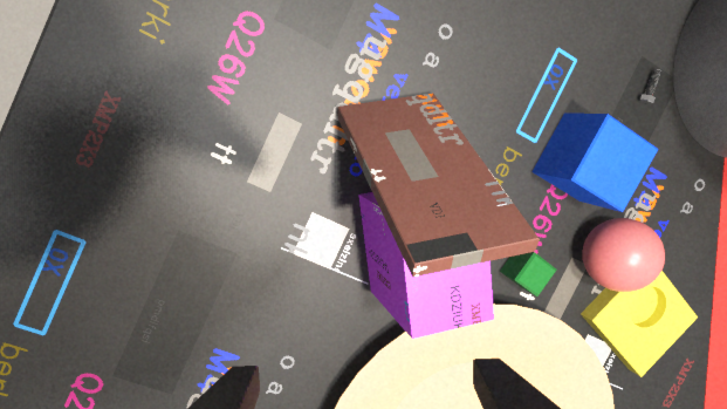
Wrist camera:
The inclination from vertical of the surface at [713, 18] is 8°.
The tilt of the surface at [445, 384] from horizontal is 0°.
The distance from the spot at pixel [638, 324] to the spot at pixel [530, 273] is 10.5 cm.
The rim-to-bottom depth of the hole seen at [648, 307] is 0.7 cm.
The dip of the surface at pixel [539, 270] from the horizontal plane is 0°.
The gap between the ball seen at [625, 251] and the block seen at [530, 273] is 2.0 cm.
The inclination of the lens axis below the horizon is 71°.
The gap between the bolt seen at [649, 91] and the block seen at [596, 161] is 3.1 cm.
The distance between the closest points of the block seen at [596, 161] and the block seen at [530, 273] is 4.2 cm.
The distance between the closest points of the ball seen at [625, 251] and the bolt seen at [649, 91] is 7.2 cm.
